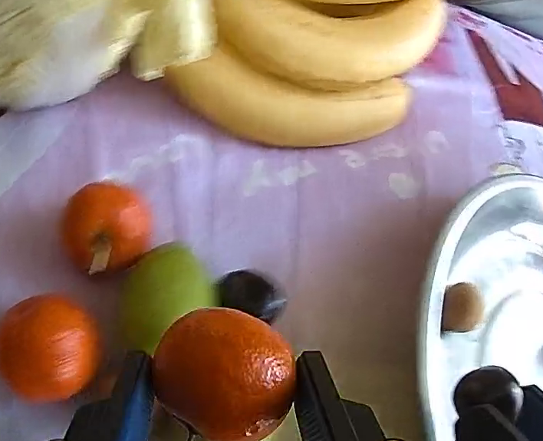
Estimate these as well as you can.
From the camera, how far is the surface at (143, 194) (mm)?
208
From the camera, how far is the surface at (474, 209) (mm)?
229
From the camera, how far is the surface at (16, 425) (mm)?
147
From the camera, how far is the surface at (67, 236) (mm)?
168
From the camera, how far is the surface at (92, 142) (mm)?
213
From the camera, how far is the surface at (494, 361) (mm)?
229
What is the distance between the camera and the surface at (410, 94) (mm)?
311
